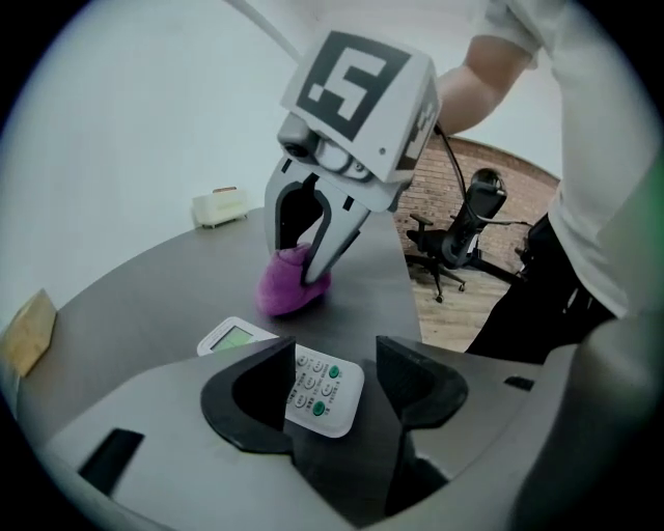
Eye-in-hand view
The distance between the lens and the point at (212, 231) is 47.1 centimetres.
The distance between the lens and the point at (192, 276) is 22.4 centimetres.
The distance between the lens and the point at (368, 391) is 9.4 centimetres.
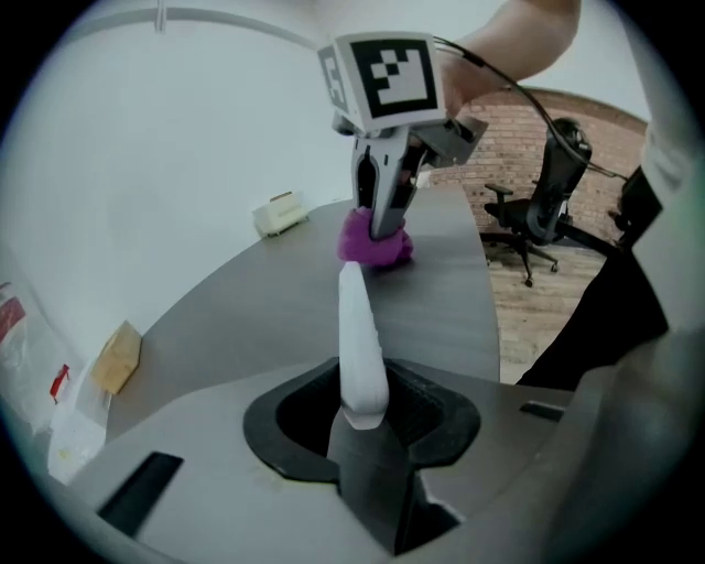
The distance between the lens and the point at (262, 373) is 13.4 centimetres.
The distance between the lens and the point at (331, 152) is 100.5 centimetres.
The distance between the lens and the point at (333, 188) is 105.8 centimetres.
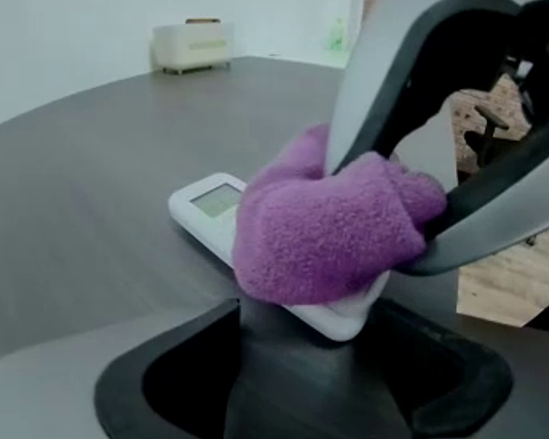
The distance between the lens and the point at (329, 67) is 68.6 centimetres.
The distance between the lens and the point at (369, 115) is 8.4 centimetres.
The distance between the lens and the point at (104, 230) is 15.2 centimetres.
